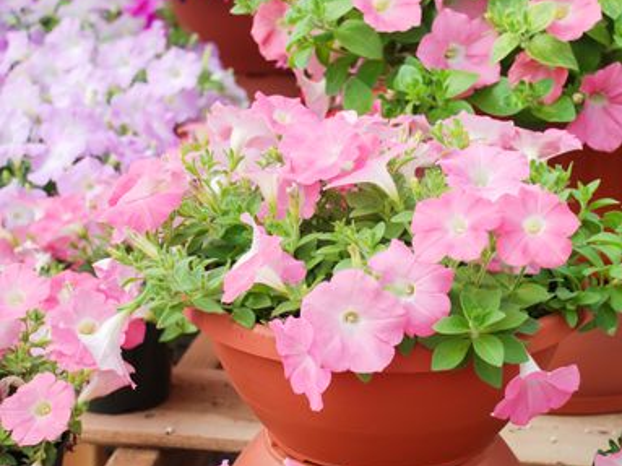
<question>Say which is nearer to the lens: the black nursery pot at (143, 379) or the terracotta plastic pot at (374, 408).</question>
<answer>terracotta plastic pot</answer>
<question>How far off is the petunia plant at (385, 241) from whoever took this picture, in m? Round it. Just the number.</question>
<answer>1.26</answer>
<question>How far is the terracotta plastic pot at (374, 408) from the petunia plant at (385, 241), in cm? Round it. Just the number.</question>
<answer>12</answer>
